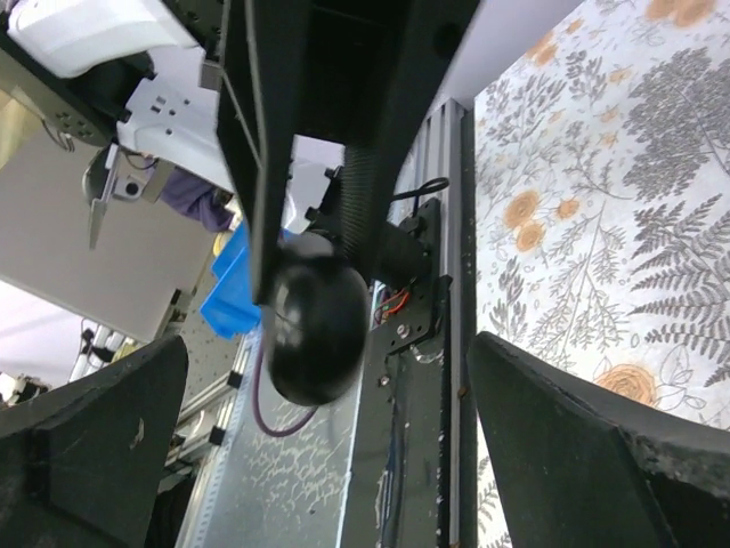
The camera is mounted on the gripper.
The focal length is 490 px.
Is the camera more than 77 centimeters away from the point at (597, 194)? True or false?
false
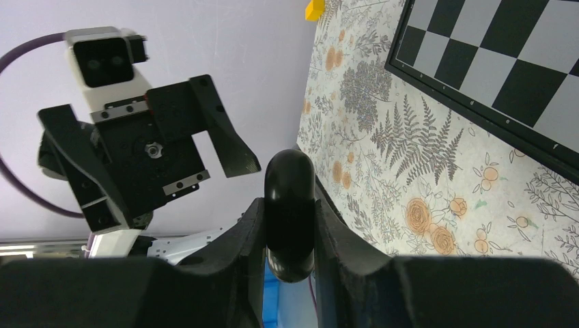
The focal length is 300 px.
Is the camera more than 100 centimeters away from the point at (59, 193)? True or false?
false
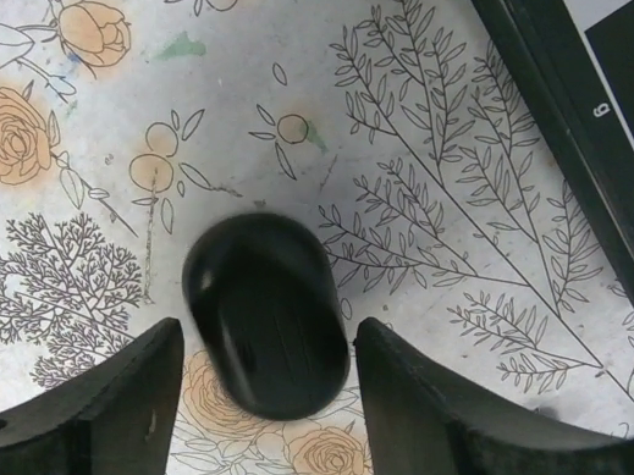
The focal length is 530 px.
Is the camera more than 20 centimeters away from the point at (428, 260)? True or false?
false
